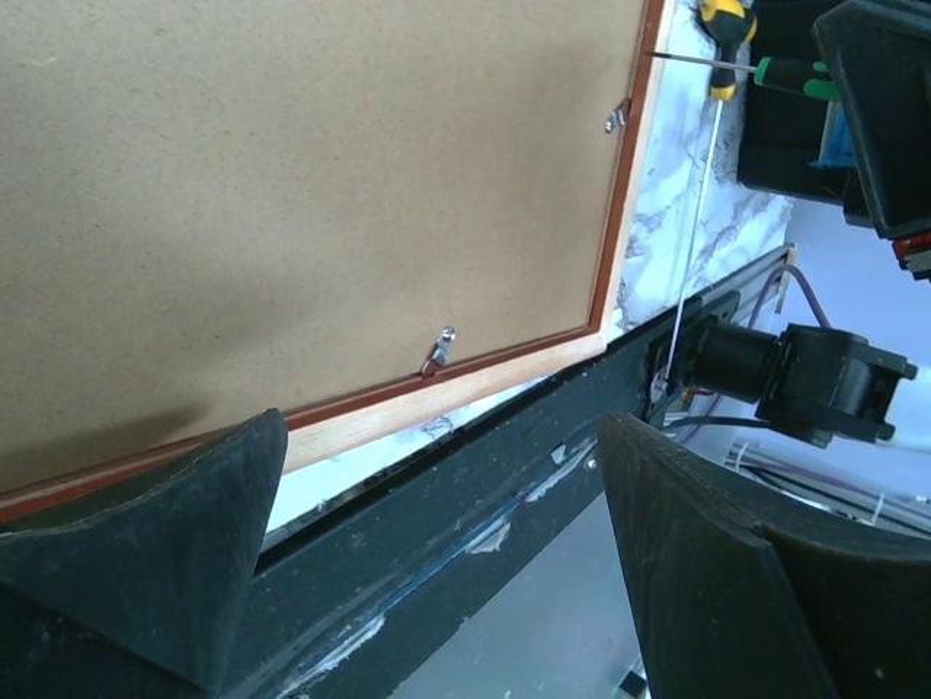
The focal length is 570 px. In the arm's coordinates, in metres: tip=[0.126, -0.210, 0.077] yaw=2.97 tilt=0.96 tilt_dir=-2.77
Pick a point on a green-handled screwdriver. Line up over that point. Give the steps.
Green-handled screwdriver: at (806, 79)
Where the gripper would land: (315, 369)
Offset right in the image ≈ 0.175 m
Offset up in the image ≈ 0.084 m
Image right, in the arm's axes = (cos(yaw), sin(yaw)) = (cos(2.97), sin(2.97)) = (-0.985, 0.171)
Image up, in the arm's axes = (-sin(yaw), cos(yaw)) = (-0.171, -0.985)
Move = offset right × image right + offset up × image up = 0.175 × (-0.985, 0.171) + 0.084 × (-0.171, -0.985) = (-0.187, -0.053) m
New position = tip + move = (0.126, -0.210) + (-0.187, -0.053) = (-0.061, -0.263) m
Distance to move = √((-0.187)² + (-0.053)²) = 0.194 m
Lined up before the move (within 0.02 m)? 0.194 ≥ 0.02, so no
